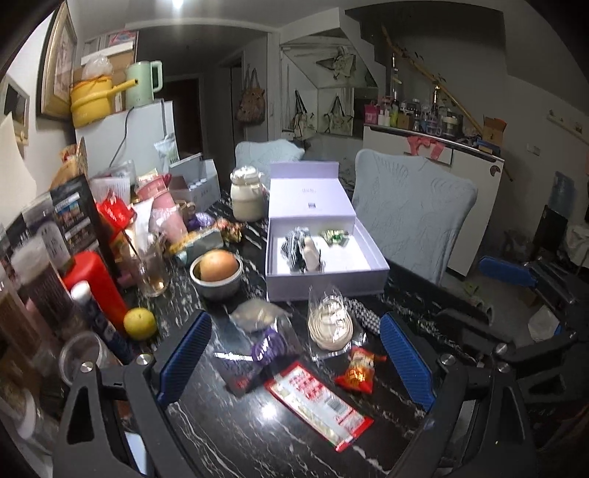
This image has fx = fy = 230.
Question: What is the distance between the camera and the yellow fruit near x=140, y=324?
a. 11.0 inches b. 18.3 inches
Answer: a

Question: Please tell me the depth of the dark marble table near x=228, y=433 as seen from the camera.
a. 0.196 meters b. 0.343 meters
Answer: a

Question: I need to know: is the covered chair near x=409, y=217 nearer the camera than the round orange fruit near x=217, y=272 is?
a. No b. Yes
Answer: a

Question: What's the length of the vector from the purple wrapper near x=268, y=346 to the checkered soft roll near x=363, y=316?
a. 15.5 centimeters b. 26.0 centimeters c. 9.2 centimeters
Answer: a

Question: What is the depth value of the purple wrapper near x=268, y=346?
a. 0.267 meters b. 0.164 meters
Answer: a

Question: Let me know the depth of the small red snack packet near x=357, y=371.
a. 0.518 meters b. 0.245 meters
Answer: b

